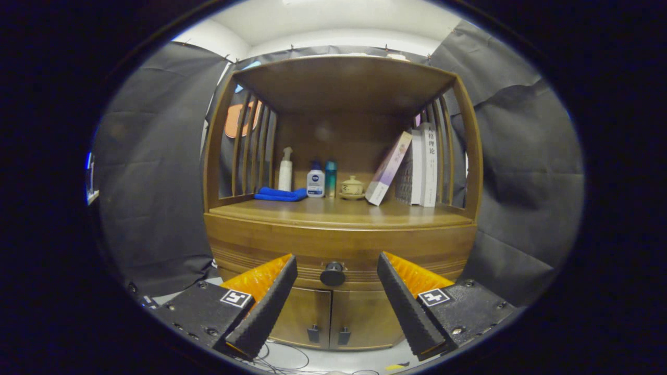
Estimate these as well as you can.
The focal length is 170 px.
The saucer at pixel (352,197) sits 55.2 cm from the camera.
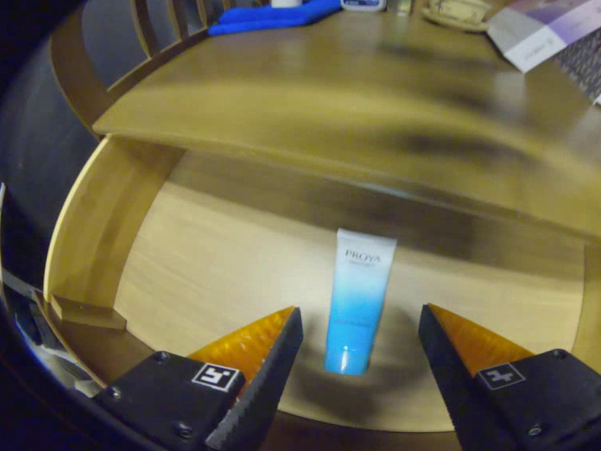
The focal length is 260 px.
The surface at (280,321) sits 13.0 cm from the camera.
